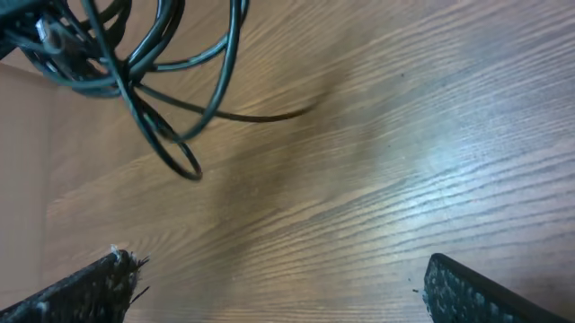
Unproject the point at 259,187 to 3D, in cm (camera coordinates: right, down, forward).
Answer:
(-3.5, 3.7, 40.2)

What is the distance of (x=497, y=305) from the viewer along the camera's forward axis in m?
0.065

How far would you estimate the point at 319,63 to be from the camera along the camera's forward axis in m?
0.375

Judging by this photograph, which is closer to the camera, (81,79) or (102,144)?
(81,79)

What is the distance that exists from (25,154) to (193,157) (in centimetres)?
71.2

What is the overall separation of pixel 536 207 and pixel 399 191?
0.108 meters

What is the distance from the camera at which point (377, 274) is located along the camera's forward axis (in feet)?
0.974

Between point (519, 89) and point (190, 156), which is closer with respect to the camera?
point (519, 89)

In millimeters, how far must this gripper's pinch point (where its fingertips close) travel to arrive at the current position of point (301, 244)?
267

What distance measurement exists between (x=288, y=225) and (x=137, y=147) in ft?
1.336

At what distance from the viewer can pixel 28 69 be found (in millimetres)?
874

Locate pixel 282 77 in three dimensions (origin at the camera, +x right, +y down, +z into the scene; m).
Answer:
(-0.003, -0.115, 0.407)

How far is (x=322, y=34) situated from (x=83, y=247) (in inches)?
27.78

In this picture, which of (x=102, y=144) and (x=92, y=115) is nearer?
(x=102, y=144)

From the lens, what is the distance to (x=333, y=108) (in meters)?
0.354

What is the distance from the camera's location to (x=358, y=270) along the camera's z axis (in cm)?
30.9

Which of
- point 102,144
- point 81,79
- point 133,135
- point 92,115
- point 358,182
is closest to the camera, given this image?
point 81,79

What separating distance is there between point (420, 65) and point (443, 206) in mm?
145

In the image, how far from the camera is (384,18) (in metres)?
0.333

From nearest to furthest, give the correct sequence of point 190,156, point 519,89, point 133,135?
1. point 519,89
2. point 190,156
3. point 133,135

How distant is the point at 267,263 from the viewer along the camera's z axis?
14.78 inches

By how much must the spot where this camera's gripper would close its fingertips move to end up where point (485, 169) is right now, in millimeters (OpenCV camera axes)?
(179, -27, 162)

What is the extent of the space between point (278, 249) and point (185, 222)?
19.2 centimetres

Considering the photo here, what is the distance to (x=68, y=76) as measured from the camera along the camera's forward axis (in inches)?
5.46

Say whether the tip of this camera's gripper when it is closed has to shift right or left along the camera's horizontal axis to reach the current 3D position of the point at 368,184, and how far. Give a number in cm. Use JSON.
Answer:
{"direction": "right", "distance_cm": 9.1}

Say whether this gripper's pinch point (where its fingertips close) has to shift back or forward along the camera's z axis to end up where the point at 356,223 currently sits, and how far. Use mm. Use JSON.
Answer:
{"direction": "forward", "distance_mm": 222}

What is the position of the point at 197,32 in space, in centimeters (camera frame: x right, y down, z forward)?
(-16.4, -23.8, 54.2)
